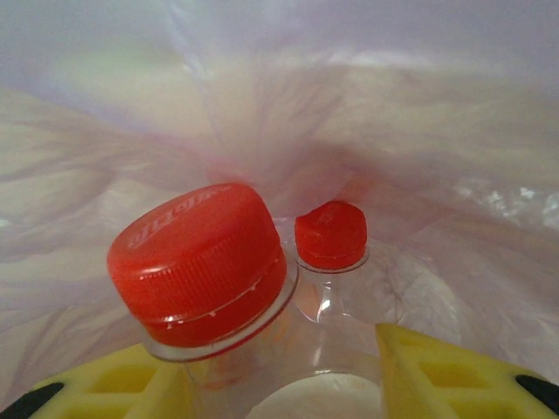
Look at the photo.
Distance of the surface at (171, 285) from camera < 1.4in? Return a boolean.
false
